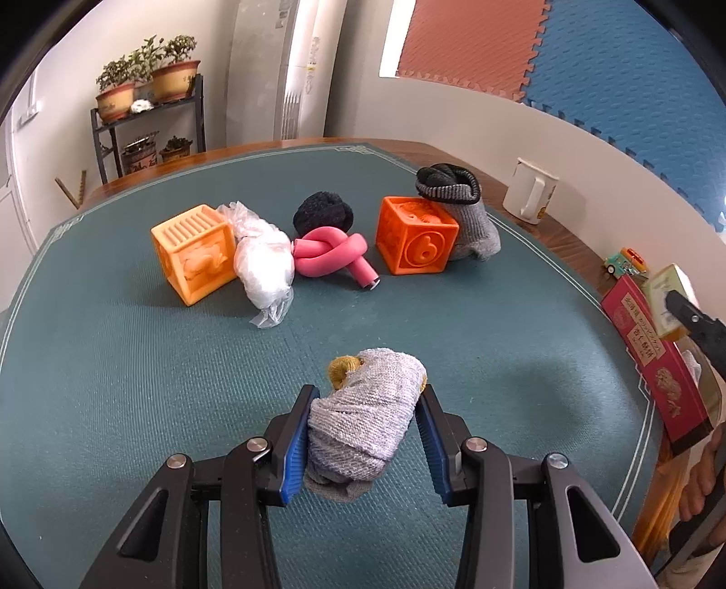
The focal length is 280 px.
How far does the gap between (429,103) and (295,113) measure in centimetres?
63.9

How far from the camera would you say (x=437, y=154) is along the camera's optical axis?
0.653 metres

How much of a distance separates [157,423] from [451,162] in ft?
2.455

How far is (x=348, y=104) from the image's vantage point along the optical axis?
3.545 feet

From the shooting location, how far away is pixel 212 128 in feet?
3.686

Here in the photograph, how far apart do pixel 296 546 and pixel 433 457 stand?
8.5 centimetres

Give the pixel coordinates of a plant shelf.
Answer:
(145,123)

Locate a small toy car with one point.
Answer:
(626, 263)

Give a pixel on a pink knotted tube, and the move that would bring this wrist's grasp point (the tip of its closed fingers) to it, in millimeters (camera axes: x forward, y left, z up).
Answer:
[329,261], offset (70, 26, 76)

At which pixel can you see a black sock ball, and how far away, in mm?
(322,213), 223 mm

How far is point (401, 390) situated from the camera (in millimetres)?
94

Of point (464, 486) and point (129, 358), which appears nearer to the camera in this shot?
point (464, 486)

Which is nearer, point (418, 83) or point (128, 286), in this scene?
point (128, 286)

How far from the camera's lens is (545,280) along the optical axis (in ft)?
0.920

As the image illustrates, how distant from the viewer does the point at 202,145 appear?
111.3cm

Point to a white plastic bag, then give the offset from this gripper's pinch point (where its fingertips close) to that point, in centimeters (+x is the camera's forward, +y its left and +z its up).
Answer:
(263,267), offset (4.4, 6.8, 6.8)

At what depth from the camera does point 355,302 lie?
20.9 centimetres

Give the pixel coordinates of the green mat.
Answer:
[136, 408]

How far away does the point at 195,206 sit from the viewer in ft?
0.965

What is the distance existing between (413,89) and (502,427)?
40.19 inches

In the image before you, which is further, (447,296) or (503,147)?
(503,147)

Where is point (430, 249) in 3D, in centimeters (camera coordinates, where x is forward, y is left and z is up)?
(22.5, -5.4, 5.8)

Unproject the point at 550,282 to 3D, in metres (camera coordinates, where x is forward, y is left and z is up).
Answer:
(0.280, -0.221, 0.043)
